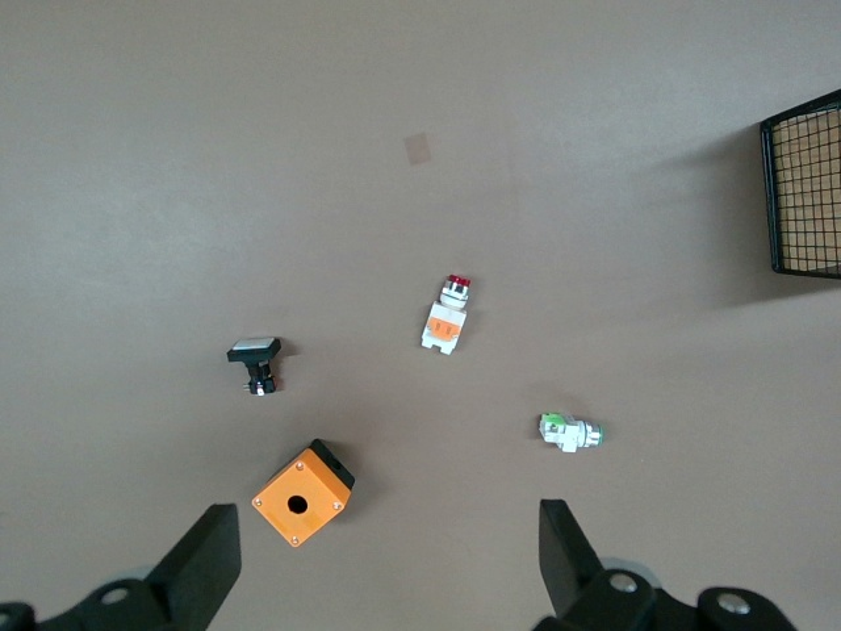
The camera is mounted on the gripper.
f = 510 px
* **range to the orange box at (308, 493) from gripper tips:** 16.2 in
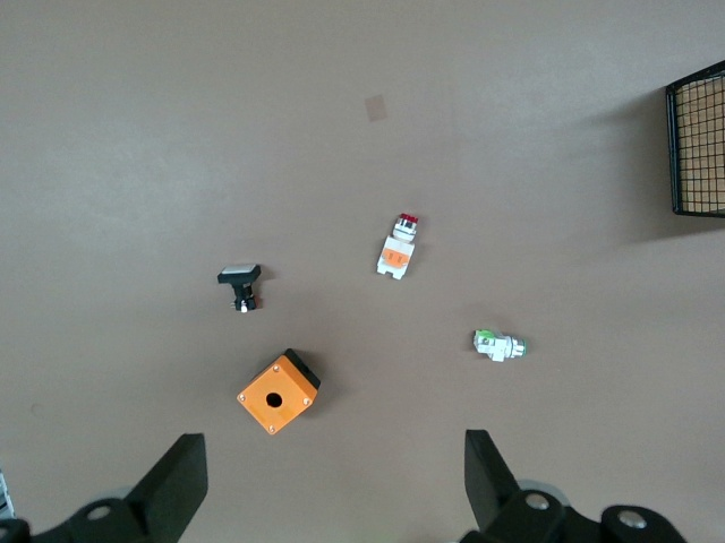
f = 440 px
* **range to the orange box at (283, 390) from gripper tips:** 16.8 in
